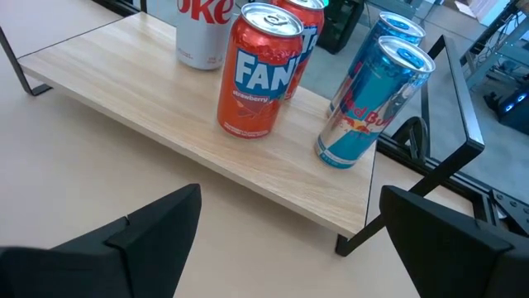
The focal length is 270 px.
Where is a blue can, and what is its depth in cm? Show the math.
Pixel: (372, 108)
Opposite edges: (319, 156), (414, 44)
Size in pixels = sqrt((414 - 319)**2 + (156 - 44)**2) = 147 px
True size ~ 14.0 cm
Distance = focal length * true size / size in pixels = 270 * 14.0 / 147 = 25.7 cm
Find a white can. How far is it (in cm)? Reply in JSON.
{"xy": [198, 29], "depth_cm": 30.7}
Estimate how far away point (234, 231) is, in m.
0.270
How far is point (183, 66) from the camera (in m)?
0.351
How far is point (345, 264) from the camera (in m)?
0.278
